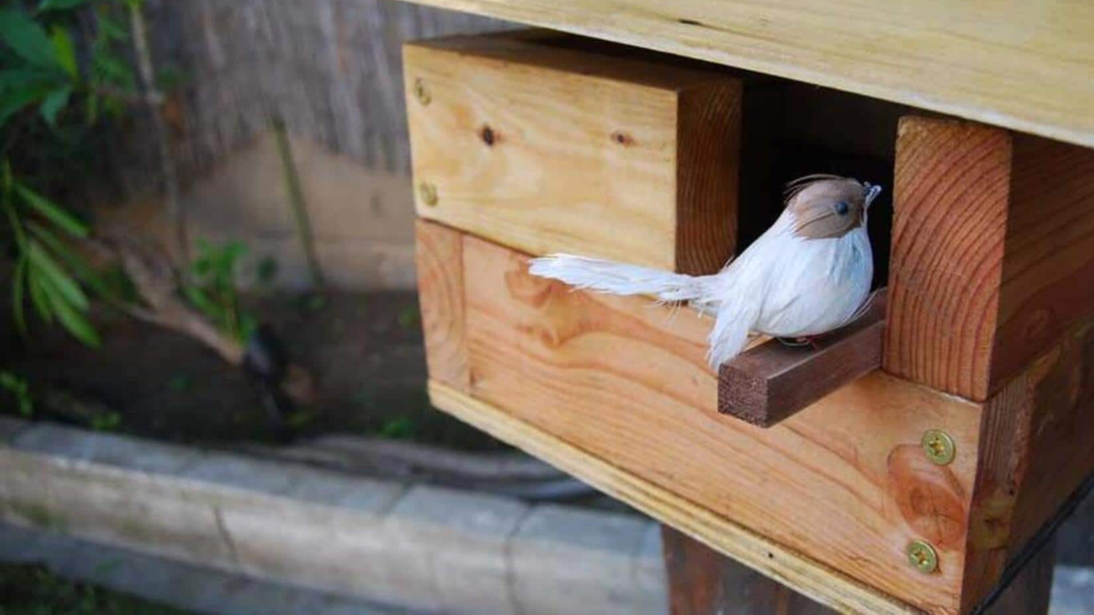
- length of the birdhouse front panel @ (576, 148): 15.7 cm.
- which farther the birdhouse front panel @ (576, 148) vs the paving stone @ (339, 552): The paving stone.
- the white bird z distance from camera: 61.3 cm.
- the plant stem @ (159, 128) est. width: 1.3 cm.
